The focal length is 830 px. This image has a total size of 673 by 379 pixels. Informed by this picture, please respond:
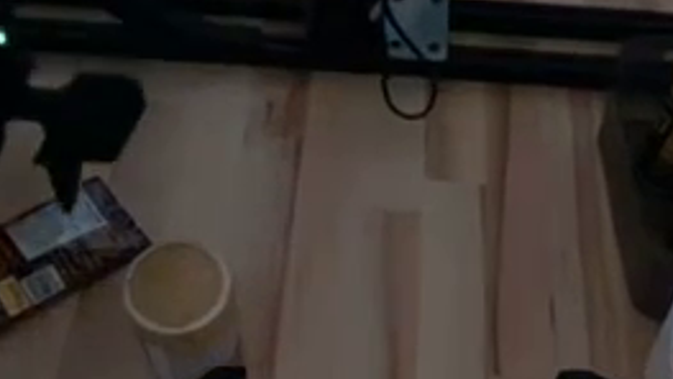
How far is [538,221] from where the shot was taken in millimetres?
610

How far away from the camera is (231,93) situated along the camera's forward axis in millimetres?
673

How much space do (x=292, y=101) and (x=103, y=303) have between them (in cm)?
22.2

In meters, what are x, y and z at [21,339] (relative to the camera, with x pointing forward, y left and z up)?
(0.542, 0.210, -0.100)

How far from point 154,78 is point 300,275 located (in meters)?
0.218

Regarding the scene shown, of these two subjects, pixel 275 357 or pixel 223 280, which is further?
pixel 275 357

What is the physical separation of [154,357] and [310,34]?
1.058ft

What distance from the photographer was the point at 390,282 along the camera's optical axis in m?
0.576

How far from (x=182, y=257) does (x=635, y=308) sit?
0.316m

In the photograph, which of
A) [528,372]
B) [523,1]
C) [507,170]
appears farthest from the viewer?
[523,1]

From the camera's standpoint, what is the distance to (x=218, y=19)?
2.355ft

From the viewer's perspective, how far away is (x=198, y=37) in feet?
2.217

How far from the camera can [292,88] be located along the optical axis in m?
0.678

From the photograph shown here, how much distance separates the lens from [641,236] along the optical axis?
57.9 centimetres

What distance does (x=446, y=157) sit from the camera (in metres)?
0.641

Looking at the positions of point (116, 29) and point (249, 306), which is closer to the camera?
point (249, 306)

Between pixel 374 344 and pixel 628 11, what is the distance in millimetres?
380

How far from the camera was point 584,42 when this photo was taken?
2.351 feet

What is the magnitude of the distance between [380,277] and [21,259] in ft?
0.810

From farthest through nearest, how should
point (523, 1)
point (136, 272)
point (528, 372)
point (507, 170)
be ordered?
point (523, 1)
point (507, 170)
point (528, 372)
point (136, 272)

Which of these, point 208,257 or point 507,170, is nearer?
point 208,257

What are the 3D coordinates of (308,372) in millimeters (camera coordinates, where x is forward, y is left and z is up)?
(535, 19, -120)

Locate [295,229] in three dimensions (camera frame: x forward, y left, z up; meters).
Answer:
(0.599, 0.030, -0.029)
